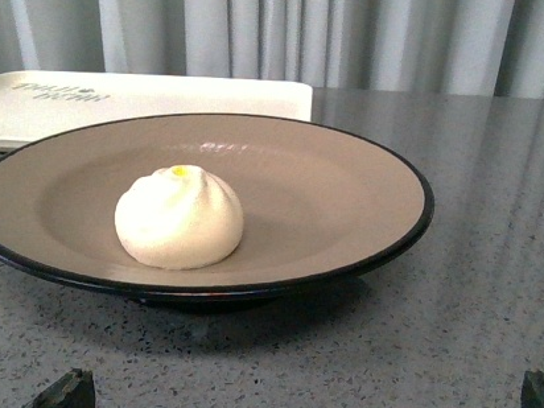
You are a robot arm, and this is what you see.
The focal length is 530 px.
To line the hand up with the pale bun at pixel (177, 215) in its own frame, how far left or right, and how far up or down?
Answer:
left 4.0 cm and down 2.1 cm
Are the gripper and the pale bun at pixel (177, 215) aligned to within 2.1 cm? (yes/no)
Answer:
no
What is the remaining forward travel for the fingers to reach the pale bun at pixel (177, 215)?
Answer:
~12.4 cm
